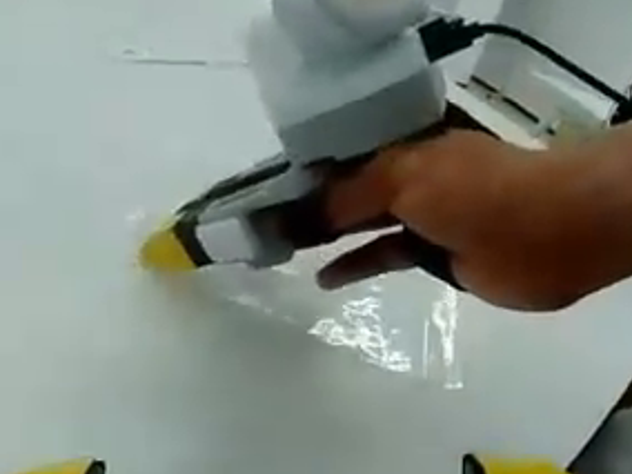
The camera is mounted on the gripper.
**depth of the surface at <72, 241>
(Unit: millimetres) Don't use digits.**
Two hundred sixty-three millimetres.

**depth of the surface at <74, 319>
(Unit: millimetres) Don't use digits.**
Two hundred twenty-two millimetres.

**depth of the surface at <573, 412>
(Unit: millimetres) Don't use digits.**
Two hundred ninety-three millimetres.

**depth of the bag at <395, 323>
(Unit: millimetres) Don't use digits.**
Three hundred six millimetres.

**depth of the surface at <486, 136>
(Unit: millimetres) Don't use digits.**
One hundred seventy-five millimetres.

